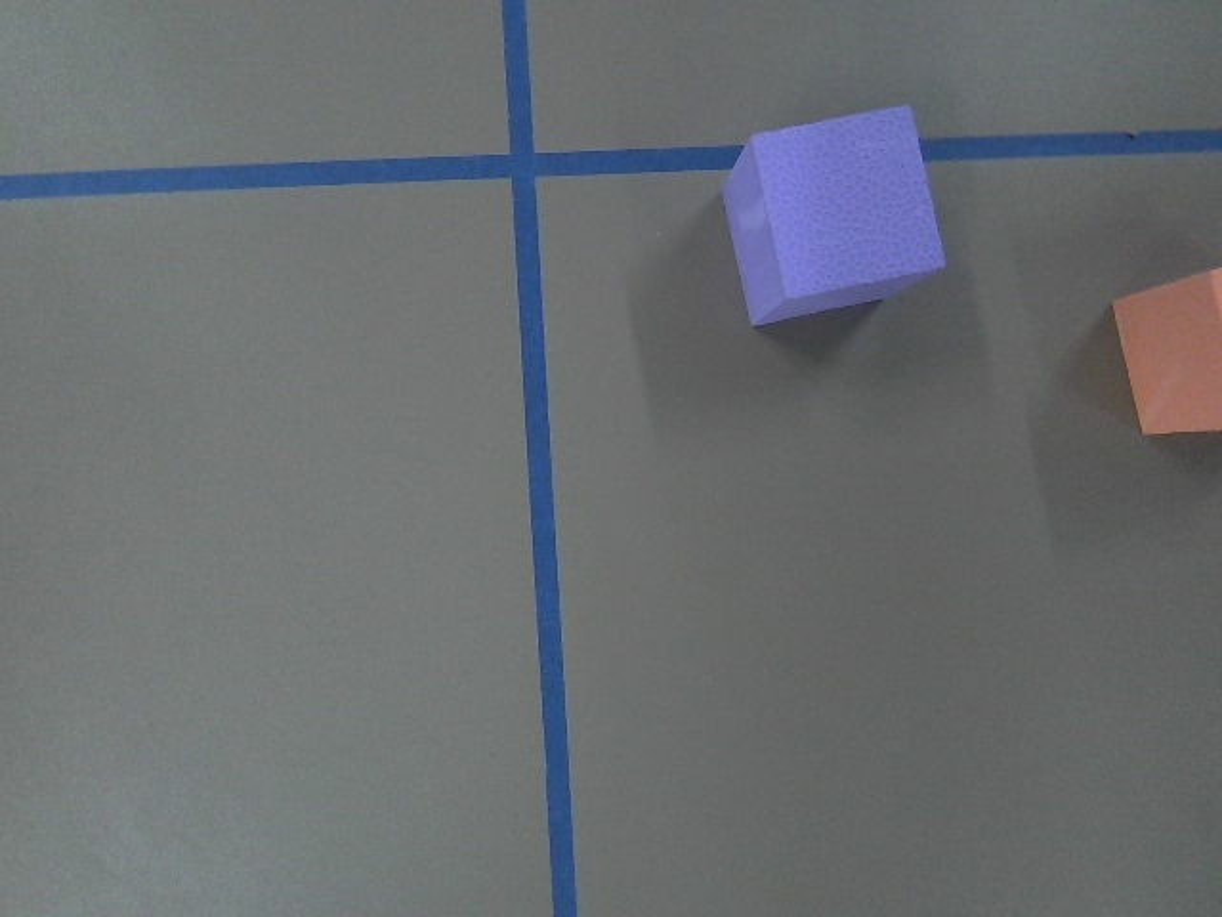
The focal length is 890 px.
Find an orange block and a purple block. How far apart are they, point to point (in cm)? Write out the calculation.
Orange block: at (1169, 354), depth ≈ 35.7 cm
Purple block: at (837, 214), depth ≈ 32.1 cm
Difference across the image ≈ 15.1 cm
Depth difference = 35.7 - 32.1 = 3.6 cm
Distance = √(difference across the image² + depth difference²) = √(15.1² + 3.6²) = 15.5 cm
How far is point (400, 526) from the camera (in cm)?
36.9
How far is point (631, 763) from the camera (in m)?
0.373
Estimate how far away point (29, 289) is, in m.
0.363
